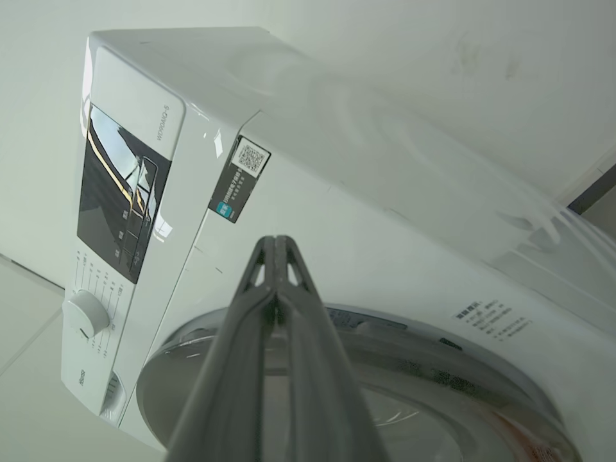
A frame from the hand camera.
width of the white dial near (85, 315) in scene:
5.3 cm
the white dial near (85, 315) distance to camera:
37.1 cm
